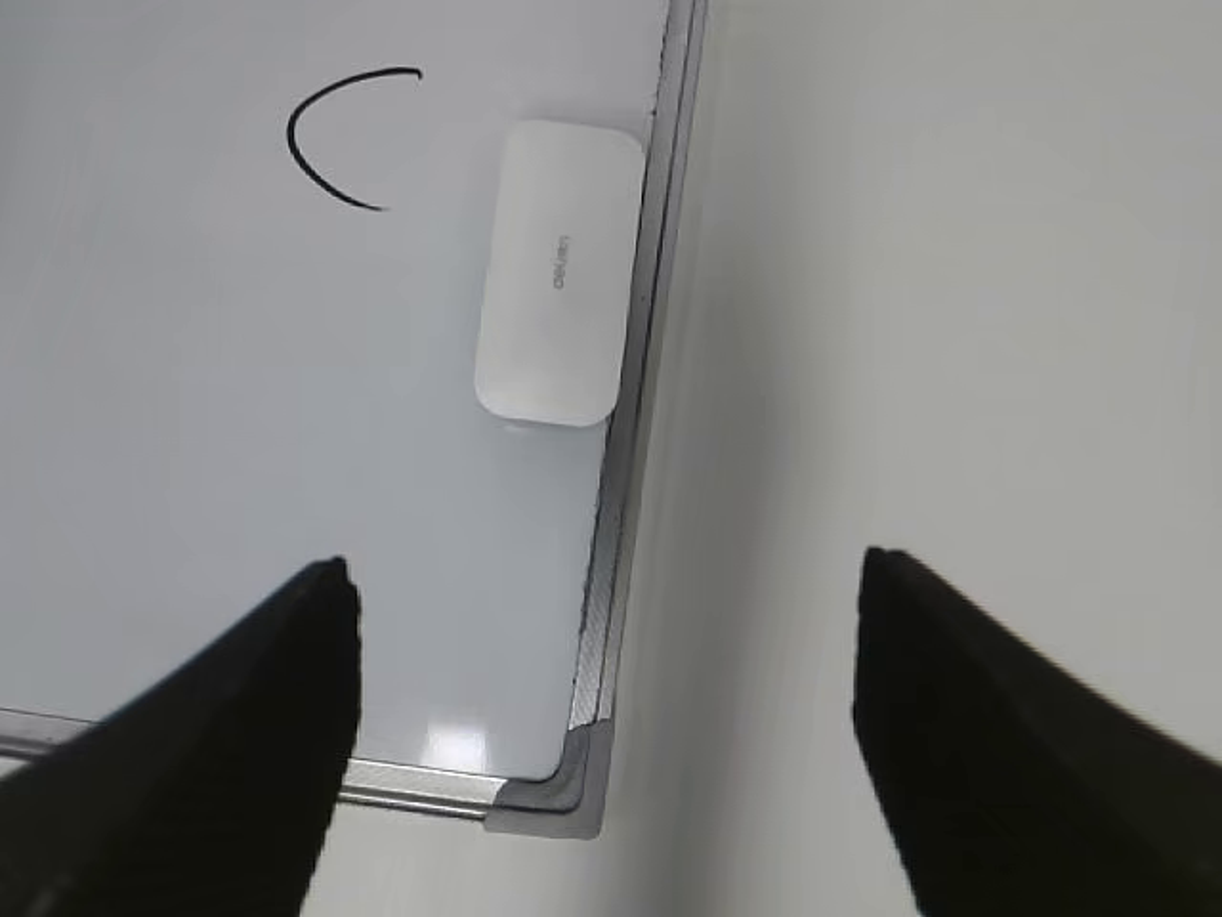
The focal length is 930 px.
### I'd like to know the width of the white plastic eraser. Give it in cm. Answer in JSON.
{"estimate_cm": 6.4}

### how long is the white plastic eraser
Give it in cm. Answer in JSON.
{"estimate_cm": 14.1}

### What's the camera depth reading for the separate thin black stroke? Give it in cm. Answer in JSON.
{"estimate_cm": 44.7}

